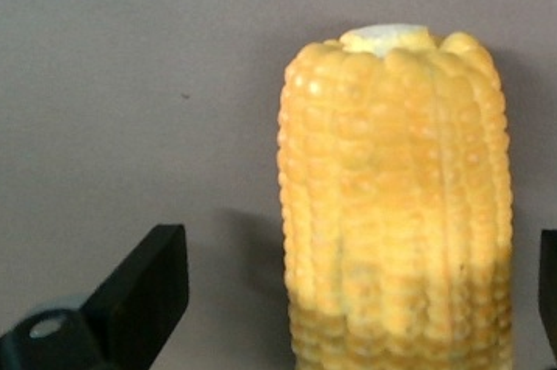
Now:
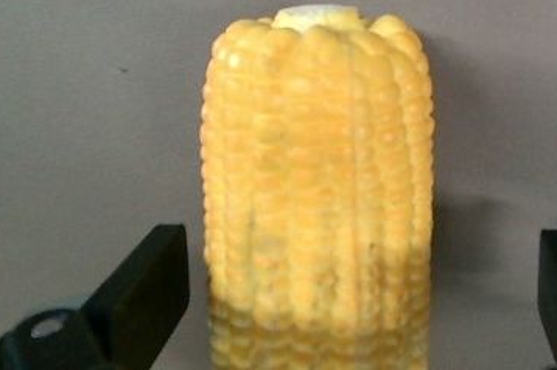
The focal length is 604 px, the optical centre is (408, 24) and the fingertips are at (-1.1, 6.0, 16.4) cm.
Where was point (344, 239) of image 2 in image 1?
[434, 262]
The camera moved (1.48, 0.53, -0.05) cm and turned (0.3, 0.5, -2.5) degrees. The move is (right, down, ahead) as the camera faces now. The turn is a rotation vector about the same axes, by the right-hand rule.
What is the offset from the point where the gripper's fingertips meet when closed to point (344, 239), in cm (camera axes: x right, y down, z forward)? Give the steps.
Same point in image 1: (434, 262)
Lens distortion: small
Without the rotation = (434, 262) rotated by (-0.3, -0.5, 2.5) degrees = (418, 266)
Shift in x = 418 - 344 = 74 px
Pixels from centre = 418 - 408 = 10 px
Depth = (focal length * move right - pixels from centre * move ahead) / shift = (604 * 1.48 - 10 * (-0.05)) / 74 = (893.92 - (-0.5)) / 74 = 894.42 / 74 = 12.1 cm
Right of the camera = (x - centre x) * depth / focal length = (344 - 408) * 12.1 / 604 = -1.3 cm
Down from the camera = (y - centre y) * depth / focal length = (239 - 24) * 12.1 / 604 = 4.3 cm
From the fingertips = (right, down, depth) - fingertips = (-1.3, 4.3, 12.1) - (-1.1, 6.0, 16.4) = (-0.2, -1.7, -4.3) cm
If I closed now, would that point be between the fingertips? no
